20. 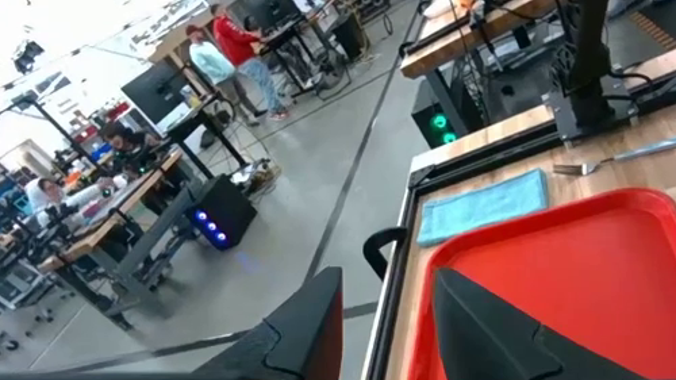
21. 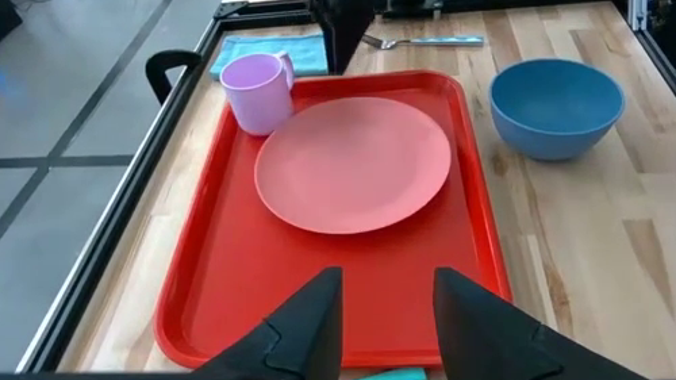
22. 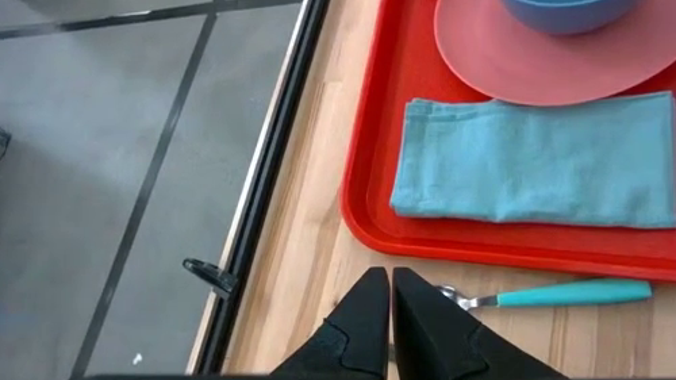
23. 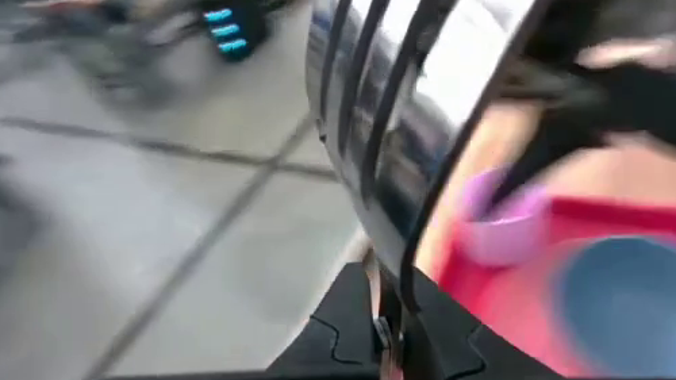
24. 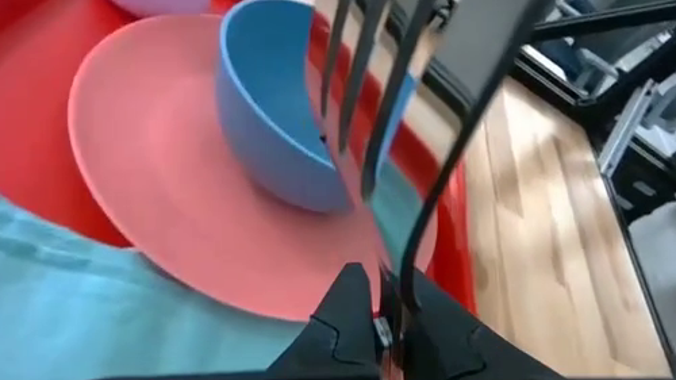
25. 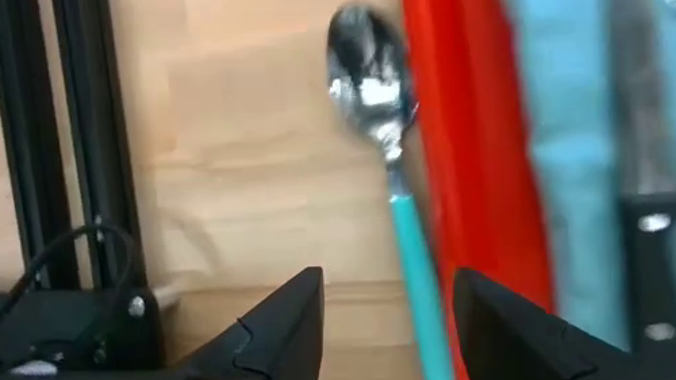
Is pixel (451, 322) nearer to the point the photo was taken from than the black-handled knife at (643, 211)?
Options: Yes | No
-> No
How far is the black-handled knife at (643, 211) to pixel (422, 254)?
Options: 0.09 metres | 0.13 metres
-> 0.09 metres
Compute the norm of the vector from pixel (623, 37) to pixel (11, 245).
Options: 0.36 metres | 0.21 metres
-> 0.36 metres
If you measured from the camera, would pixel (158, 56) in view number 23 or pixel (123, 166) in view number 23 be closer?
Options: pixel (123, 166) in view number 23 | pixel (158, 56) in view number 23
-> pixel (123, 166) in view number 23
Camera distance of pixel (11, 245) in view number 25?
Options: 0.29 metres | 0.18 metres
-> 0.29 metres
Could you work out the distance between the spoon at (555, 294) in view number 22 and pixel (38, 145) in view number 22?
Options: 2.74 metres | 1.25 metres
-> 2.74 metres
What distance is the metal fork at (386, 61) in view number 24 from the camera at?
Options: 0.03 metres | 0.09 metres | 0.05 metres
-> 0.09 metres
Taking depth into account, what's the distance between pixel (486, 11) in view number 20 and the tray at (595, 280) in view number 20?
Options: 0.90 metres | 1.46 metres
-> 1.46 metres
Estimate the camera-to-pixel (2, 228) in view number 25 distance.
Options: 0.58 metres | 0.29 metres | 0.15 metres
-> 0.29 metres
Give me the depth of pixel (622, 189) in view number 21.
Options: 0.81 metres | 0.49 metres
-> 0.49 metres
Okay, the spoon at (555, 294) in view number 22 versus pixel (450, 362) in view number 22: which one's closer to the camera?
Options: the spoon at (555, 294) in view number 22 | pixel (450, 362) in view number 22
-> pixel (450, 362) in view number 22
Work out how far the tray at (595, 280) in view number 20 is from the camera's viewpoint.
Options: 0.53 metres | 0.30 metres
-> 0.53 metres
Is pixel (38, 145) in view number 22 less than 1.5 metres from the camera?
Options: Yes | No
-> No
